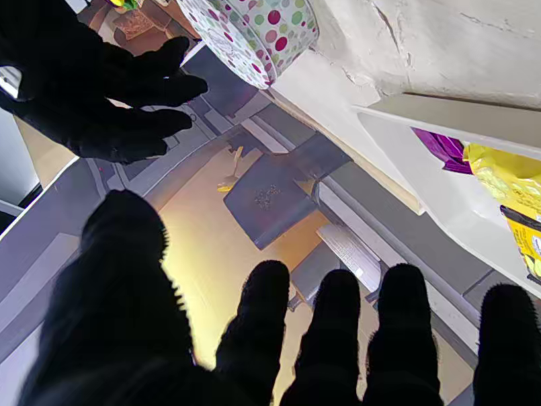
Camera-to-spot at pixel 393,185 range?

It's roughly 0.620 metres from the lens.

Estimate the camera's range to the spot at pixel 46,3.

Depth: 0.266 metres.

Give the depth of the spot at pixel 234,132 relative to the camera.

I'd say 0.879 metres.

